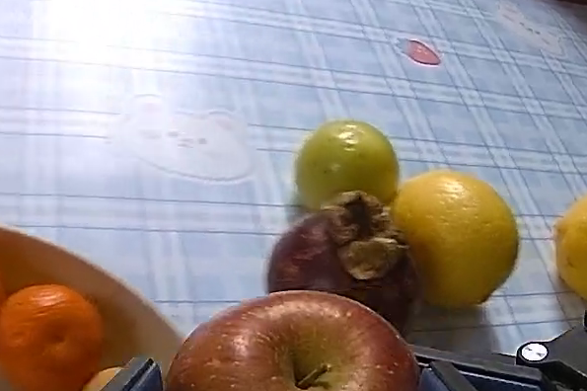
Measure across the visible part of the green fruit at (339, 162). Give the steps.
True size: about 4.4 cm
Edge pixels: (295, 167), (395, 158)
Size in the image = sqrt((395 - 295)^2 + (167 - 158)^2) = 100 px
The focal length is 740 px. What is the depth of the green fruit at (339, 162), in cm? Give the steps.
Depth = focal length * true size / size in the image = 740 * 4.4 / 100 = 32.6 cm
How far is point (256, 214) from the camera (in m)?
0.325
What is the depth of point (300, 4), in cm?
45.0
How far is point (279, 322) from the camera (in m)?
0.158
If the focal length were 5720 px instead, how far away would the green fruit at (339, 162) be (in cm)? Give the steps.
Depth = focal length * true size / size in the image = 5720 * 4.4 / 100 = 251.7 cm
